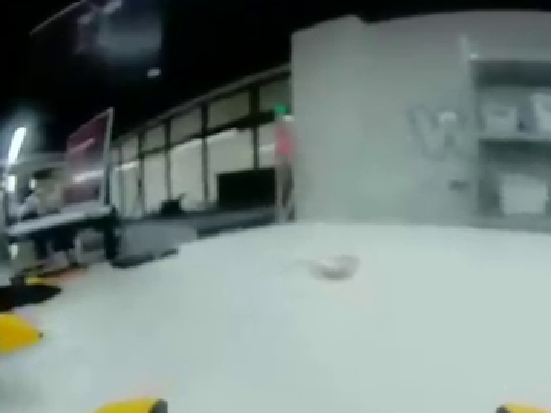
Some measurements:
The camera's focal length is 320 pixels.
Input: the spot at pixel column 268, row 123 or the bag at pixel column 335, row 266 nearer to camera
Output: The bag at pixel column 335, row 266 is closest.
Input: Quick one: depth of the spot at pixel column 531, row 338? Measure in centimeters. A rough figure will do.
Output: Close to 20 centimeters.
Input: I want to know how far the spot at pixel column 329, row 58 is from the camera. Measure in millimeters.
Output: Maybe 3370 millimeters.
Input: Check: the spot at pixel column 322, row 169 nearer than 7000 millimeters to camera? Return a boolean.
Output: true
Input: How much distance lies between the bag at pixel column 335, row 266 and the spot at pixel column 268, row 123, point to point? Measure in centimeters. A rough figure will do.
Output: approx 402 centimeters
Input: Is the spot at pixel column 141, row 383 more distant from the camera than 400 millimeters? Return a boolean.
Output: false
